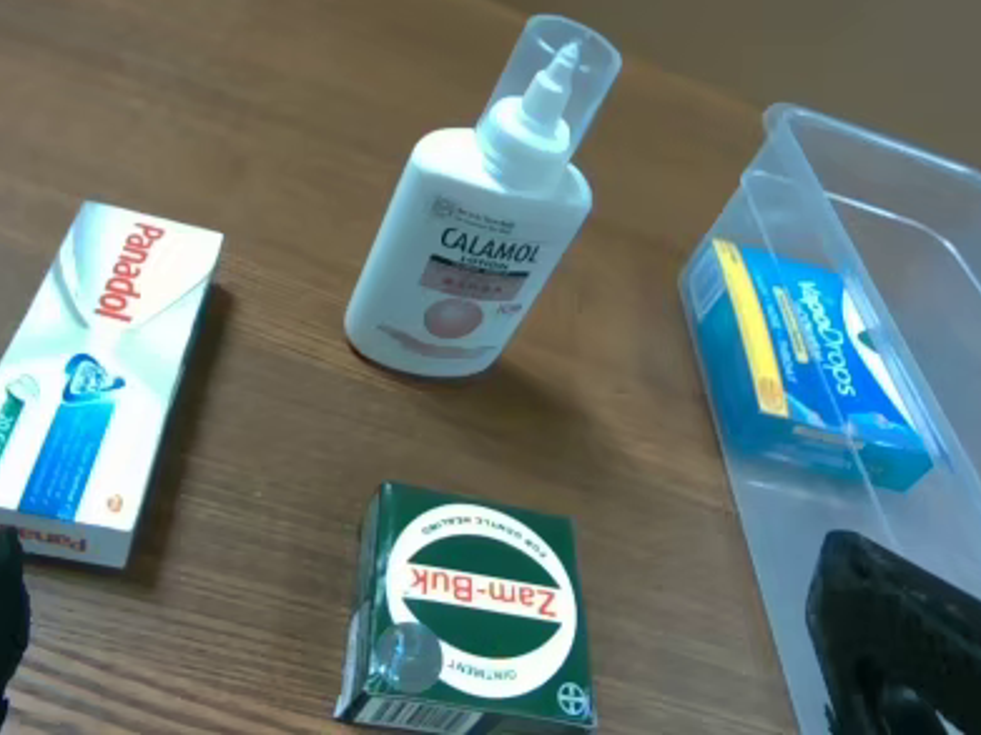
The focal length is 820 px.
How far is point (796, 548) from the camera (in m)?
0.31
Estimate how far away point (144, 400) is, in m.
0.24
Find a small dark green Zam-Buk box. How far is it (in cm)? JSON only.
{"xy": [467, 630], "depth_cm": 21.9}
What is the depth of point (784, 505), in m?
0.32
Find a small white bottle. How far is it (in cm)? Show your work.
Location: (490, 204)
Edge pixels: (409, 158), (570, 239)
Size in pixels = √((570 - 409)² + (239 - 158)²) = 180 px
Actual size ≈ 6.0 cm
Depth = focal length × actual size / size in pixels = 820 × 6.0 / 180 = 27.3 cm
